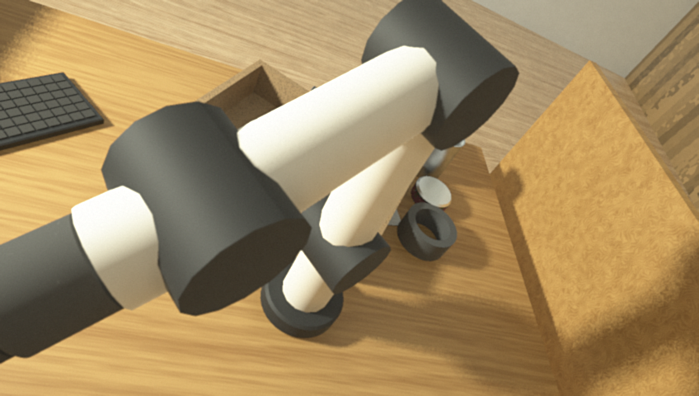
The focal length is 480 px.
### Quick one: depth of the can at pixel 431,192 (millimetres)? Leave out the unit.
998

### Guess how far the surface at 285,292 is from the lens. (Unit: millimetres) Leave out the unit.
699

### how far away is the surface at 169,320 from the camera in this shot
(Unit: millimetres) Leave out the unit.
647

